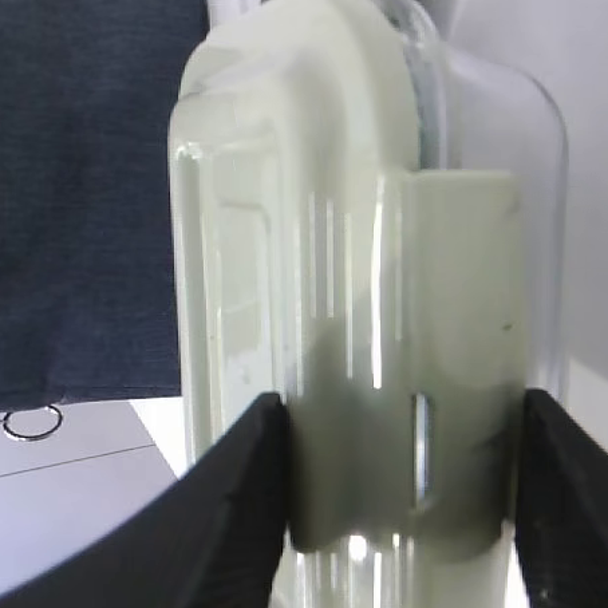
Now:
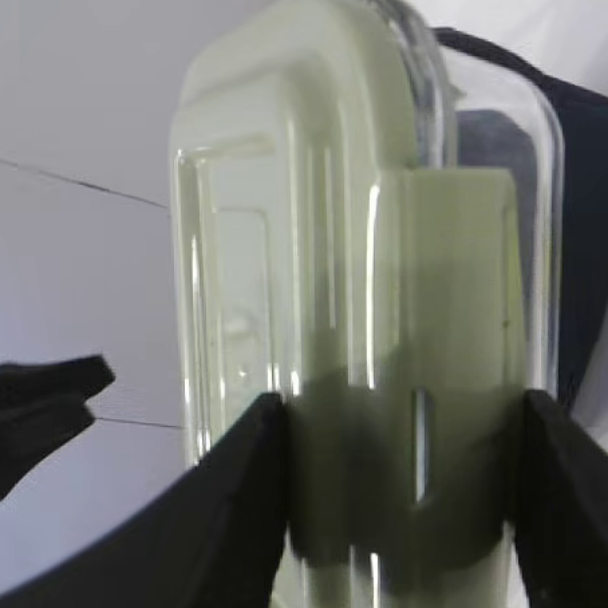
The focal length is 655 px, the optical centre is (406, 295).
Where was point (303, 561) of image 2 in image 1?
moved
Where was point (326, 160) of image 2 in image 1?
moved
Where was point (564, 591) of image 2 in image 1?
on the gripper
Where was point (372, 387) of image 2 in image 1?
moved
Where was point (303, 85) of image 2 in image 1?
moved
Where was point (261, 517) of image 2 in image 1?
on the gripper
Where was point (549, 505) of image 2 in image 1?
on the gripper
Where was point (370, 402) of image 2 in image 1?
moved
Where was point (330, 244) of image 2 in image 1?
moved
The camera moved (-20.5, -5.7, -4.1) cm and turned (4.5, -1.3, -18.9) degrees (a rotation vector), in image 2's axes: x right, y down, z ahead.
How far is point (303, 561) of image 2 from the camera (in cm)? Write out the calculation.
In image 1: it moved, so can't triangulate
Estimated depth ≈ 11.2 cm
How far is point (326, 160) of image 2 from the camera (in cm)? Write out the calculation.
In image 1: it moved, so can't triangulate
Estimated depth ≈ 10.5 cm
